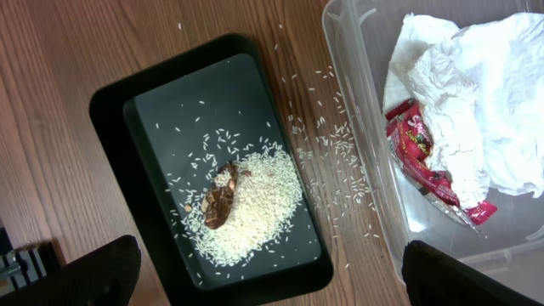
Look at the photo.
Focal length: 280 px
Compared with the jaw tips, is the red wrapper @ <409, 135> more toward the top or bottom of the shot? Top.
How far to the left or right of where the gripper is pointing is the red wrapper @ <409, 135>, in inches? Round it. right 5
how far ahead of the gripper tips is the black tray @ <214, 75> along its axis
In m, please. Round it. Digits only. 0.24
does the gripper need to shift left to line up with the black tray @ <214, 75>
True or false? True.
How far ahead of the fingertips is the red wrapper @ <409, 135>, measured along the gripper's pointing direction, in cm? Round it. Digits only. 18
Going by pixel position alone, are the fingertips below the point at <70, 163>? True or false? True.
